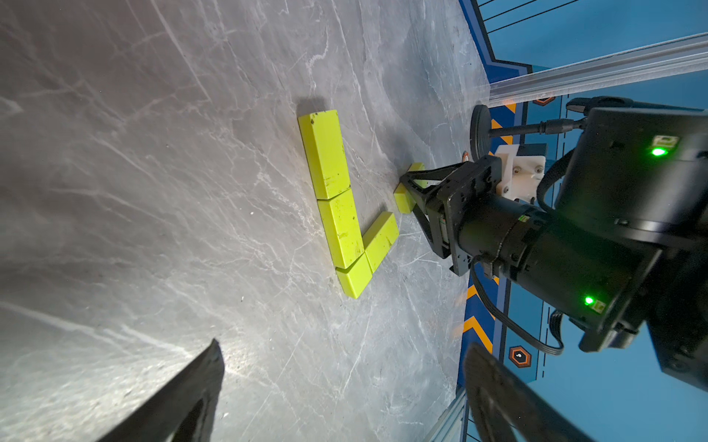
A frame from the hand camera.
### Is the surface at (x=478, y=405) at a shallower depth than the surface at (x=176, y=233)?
yes

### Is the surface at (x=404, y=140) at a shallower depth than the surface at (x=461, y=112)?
yes

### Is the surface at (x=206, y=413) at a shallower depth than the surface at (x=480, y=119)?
yes

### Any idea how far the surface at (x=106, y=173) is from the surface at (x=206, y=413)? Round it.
10 cm

